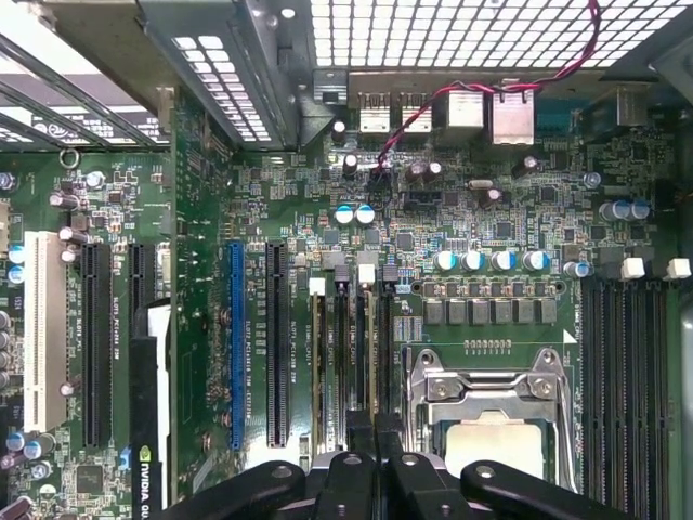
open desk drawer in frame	no
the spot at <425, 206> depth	20 centimeters
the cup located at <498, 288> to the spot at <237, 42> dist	not in this picture
